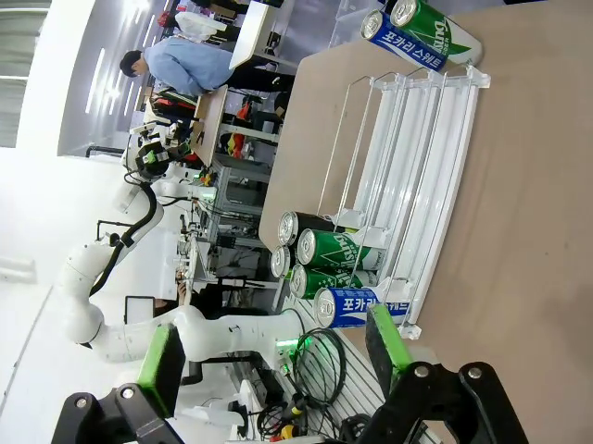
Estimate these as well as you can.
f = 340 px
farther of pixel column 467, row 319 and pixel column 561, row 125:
pixel column 467, row 319
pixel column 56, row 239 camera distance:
363.1 cm
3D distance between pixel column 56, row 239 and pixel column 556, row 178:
480.9 cm
